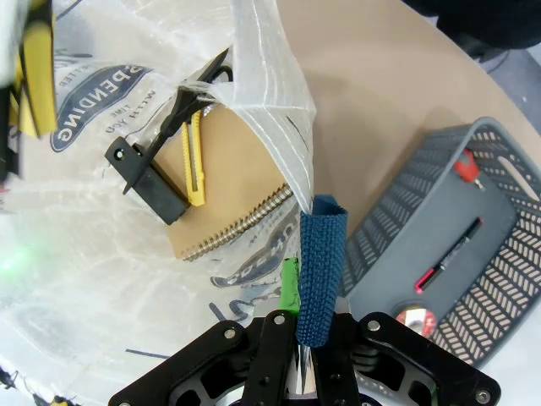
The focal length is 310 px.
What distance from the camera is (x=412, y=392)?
78 millimetres

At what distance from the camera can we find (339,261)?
88 mm

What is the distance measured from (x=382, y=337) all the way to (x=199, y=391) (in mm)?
61

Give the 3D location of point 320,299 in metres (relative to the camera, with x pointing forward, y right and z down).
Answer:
(0.089, 0.016, 0.026)

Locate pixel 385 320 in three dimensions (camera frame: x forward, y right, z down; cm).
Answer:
(10.0, 4.2, 3.8)

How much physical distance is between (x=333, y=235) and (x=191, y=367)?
0.057 m

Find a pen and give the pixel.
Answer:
(448,255)

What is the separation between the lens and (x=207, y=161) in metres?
0.253

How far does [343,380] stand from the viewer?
0.074m

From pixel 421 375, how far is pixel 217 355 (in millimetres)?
62

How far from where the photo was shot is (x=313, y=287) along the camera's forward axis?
0.088m

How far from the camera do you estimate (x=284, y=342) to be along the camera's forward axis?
3.59 inches

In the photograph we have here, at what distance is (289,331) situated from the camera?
0.096 m

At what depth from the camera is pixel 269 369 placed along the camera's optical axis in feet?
0.263

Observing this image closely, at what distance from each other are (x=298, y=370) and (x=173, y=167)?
0.211m
